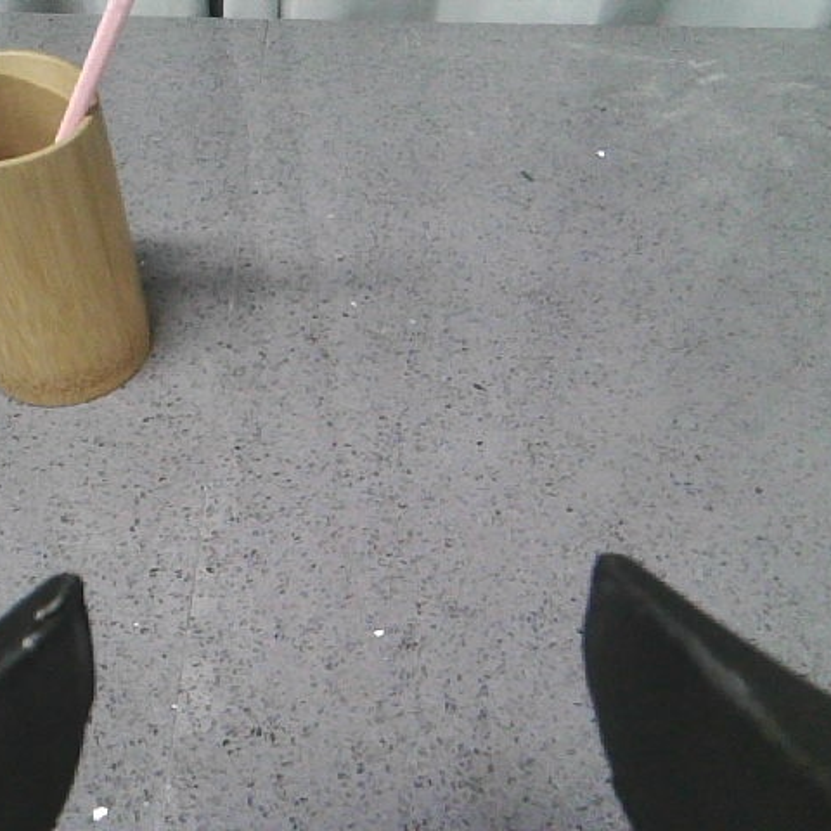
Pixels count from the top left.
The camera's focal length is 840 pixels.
From the tips of the fingers, how far is it to the bamboo holder at pixel (19, 212)?
Options: 0.24m | 0.94m | 0.48m

0.24m

